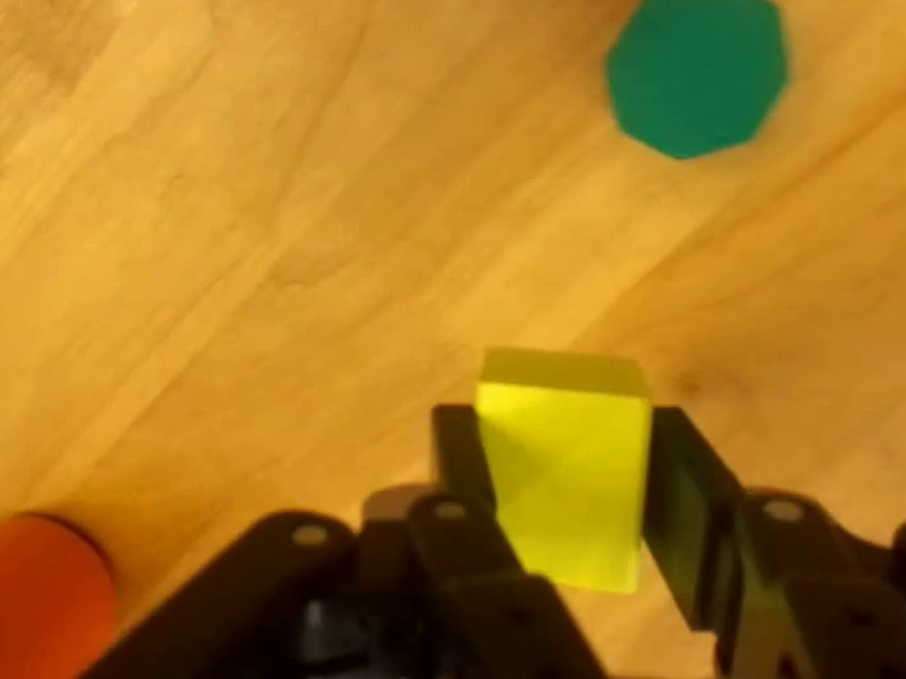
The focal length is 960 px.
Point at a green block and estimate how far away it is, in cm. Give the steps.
Location: (696, 63)
Edge pixels: (627, 26), (770, 109)
Apparent span = sqrt((770 - 627)^2 + (109 - 26)^2) = 165 px
Actual span ≈ 3.6 cm
Depth = focal length * actual span / apparent span = 960 * 3.6 / 165 = 20.9 cm
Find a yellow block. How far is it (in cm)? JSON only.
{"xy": [563, 402], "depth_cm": 15.2}
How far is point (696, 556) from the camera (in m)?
0.138
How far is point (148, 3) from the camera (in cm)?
26.8
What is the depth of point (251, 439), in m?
0.302
